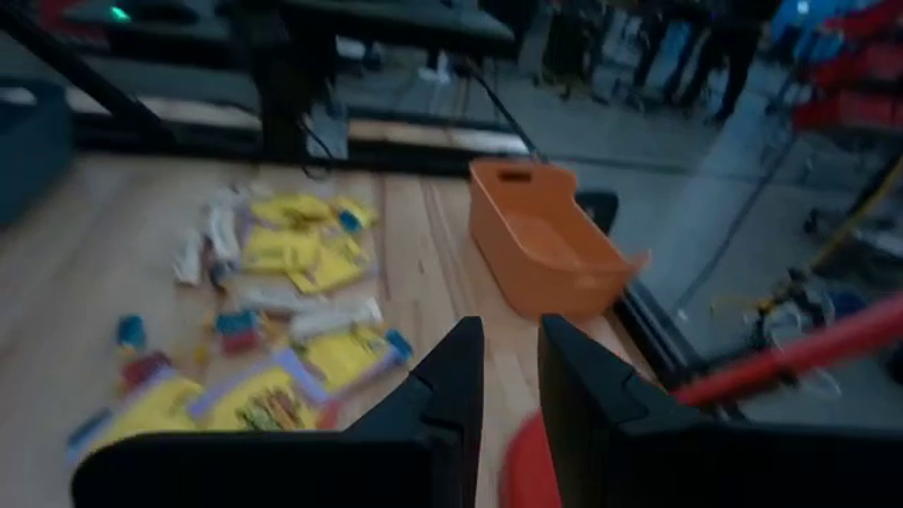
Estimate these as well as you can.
If you stood in front of the camera looking at it, would the yellow packet located at column 280, row 251 be on your right?
yes
Gripper's leading side when heading for the yellow packet located at column 280, row 251, camera view: left or right?
left
